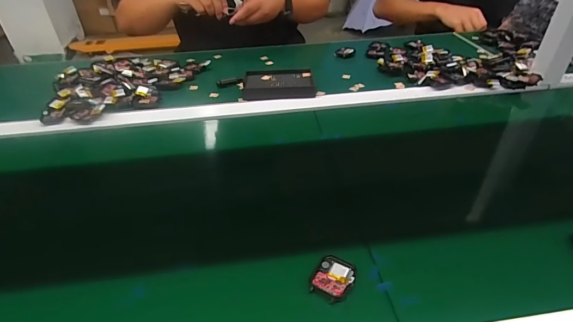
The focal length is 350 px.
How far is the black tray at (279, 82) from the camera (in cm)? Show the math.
Opposite edges: (243, 86), (314, 82)
Actual size ≈ 14.0 cm
Size in the image = √((314 - 243)² + (86 - 82)²) = 71 px
Depth = focal length × actual size / size in the image = 350 × 14.0 / 71 = 69.0 cm
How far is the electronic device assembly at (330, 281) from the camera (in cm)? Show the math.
Opposite edges: (350, 263), (331, 302)
Actual size ≈ 4.3 cm
Size in the image = √((350 - 331)² + (302 - 263)²) = 43 px
Depth = focal length × actual size / size in the image = 350 × 4.3 / 43 = 35.0 cm
